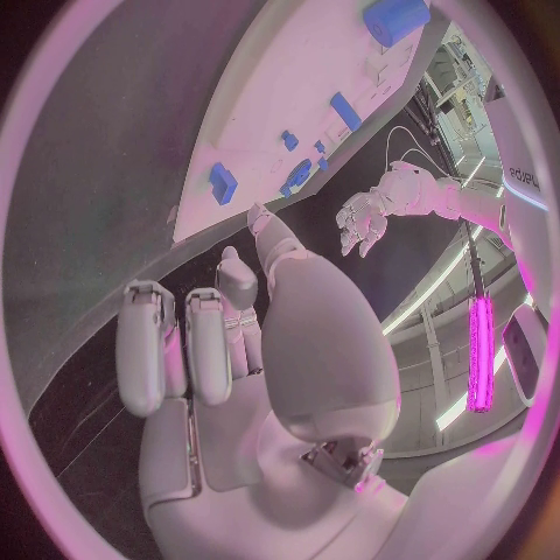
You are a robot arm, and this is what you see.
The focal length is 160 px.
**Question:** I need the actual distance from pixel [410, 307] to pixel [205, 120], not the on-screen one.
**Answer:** 2569 mm

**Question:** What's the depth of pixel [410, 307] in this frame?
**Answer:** 1717 mm

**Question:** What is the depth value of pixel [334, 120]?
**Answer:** 196 mm

